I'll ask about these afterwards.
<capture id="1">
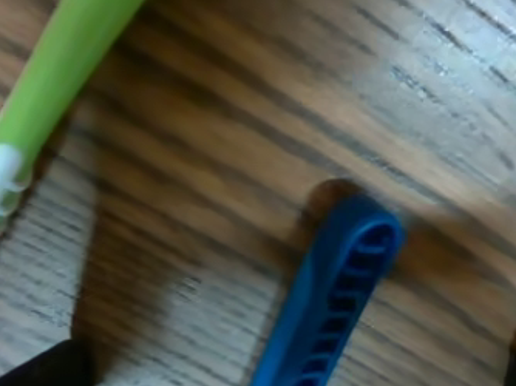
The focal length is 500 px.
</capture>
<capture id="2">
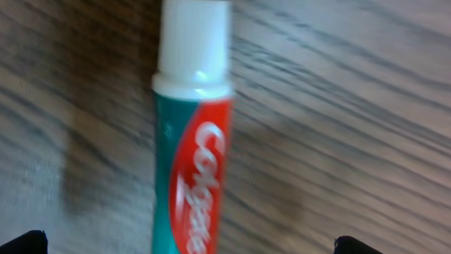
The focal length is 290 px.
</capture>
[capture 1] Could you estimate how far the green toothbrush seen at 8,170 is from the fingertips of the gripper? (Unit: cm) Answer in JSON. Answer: {"result_cm": 6.0}
